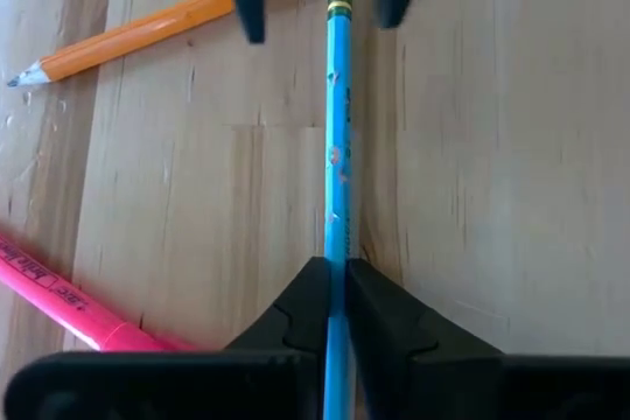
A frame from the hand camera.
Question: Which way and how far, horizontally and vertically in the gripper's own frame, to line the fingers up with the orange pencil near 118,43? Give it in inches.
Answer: Left by 2.5 in / up by 2.5 in.

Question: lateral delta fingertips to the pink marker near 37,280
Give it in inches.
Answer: Left by 3.2 in.

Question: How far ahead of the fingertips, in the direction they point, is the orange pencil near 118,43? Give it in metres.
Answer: 0.017 m.

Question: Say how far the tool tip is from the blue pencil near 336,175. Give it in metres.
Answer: 0.033 m.

